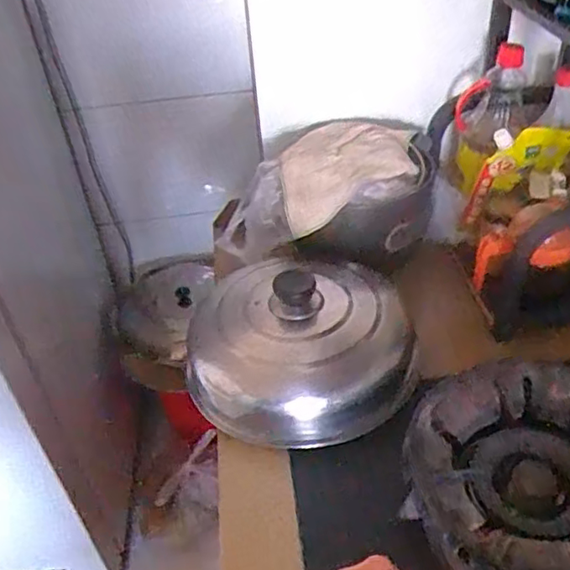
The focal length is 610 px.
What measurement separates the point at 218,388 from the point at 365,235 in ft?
0.966

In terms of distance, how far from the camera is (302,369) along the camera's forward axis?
0.676 m

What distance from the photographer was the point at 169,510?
4.395ft

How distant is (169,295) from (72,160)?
356 millimetres

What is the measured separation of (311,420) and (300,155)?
0.391m

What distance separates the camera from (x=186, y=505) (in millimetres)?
1348

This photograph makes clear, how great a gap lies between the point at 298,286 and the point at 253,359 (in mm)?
102

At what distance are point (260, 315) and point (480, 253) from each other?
286mm

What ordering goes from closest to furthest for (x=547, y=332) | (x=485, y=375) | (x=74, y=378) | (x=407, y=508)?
(x=407, y=508) < (x=485, y=375) < (x=547, y=332) < (x=74, y=378)

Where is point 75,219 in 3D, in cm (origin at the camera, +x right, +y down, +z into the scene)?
(-47.0, -14.7, 136.5)

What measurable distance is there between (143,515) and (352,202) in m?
0.907

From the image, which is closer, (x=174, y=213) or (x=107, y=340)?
(x=107, y=340)

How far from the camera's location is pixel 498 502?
56.6cm

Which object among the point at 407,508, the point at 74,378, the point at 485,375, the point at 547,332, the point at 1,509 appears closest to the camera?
the point at 407,508

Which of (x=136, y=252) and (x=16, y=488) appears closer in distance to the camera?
(x=16, y=488)

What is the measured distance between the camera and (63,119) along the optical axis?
47.21 inches

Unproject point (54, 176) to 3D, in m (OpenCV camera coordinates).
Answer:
(-0.492, -0.232, 1.302)

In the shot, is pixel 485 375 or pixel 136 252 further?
pixel 136 252

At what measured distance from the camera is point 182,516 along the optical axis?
1.342 meters

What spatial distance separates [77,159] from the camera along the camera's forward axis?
1.278 m

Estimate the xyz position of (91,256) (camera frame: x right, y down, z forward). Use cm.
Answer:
(-44.4, -6.6, 140.2)

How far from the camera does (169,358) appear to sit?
128.7 cm

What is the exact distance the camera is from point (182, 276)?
56.44 inches
